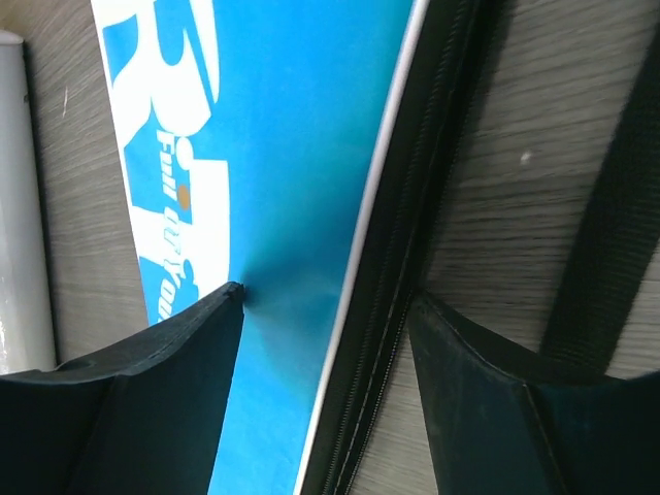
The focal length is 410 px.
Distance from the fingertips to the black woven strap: 9.2 cm.
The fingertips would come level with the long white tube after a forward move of 11.0 cm.
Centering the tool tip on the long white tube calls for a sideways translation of 29.2 cm to the left.
